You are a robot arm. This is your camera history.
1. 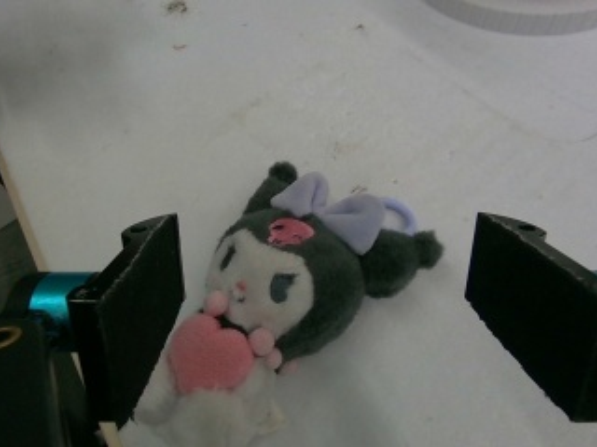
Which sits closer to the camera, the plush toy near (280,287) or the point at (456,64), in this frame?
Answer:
The plush toy near (280,287).
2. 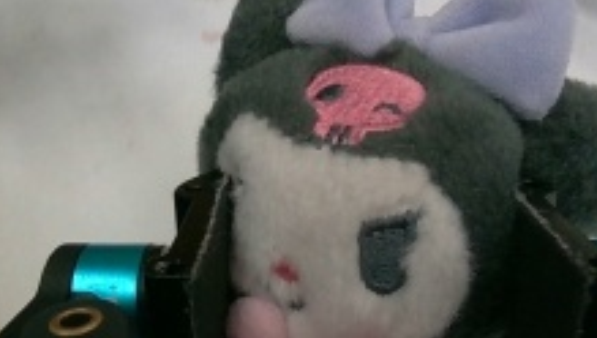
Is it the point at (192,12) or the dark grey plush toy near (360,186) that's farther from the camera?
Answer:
The point at (192,12).
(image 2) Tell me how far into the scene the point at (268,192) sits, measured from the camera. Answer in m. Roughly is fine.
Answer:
~0.07 meters.
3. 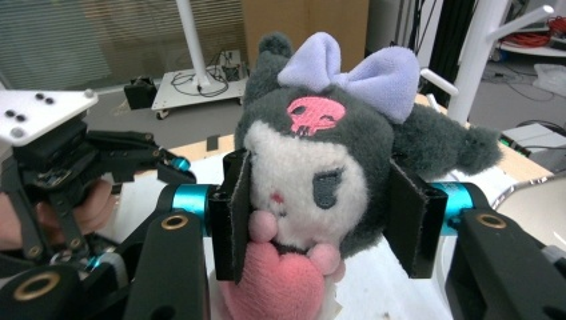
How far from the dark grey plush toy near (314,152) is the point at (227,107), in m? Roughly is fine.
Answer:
~1.97 meters.
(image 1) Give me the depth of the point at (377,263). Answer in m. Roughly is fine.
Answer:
~0.17 meters.
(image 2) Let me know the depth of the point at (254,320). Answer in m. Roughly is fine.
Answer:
~0.07 meters.
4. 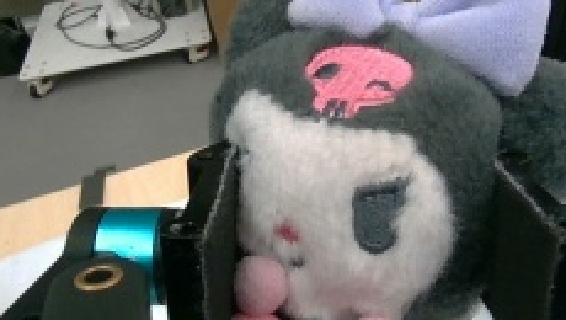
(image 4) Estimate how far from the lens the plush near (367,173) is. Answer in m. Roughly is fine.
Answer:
~0.07 meters.
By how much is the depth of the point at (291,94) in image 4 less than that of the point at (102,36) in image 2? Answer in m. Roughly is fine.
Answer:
0.27 meters.
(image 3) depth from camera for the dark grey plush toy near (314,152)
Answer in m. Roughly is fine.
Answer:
~0.07 meters.
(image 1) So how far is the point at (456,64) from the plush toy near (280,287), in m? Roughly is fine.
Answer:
~0.21 meters.
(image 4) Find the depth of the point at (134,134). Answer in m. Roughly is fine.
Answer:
~1.63 meters.
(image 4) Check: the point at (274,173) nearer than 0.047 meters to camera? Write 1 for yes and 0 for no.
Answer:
0
